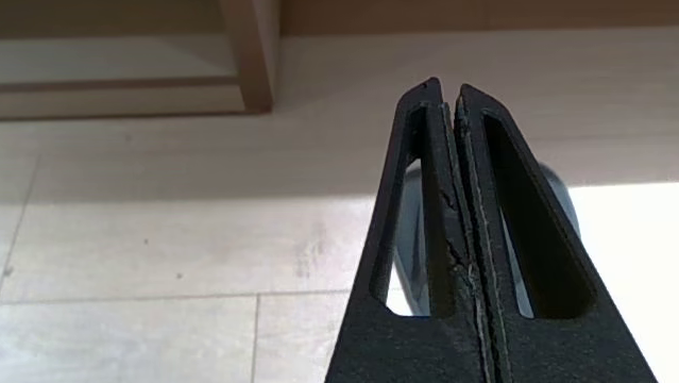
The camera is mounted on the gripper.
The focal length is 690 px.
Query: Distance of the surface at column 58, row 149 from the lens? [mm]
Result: ~893 mm
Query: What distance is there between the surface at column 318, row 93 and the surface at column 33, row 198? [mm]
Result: ~370 mm
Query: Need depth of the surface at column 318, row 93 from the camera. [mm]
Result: ~915 mm
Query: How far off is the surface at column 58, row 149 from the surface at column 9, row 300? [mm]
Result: ~199 mm
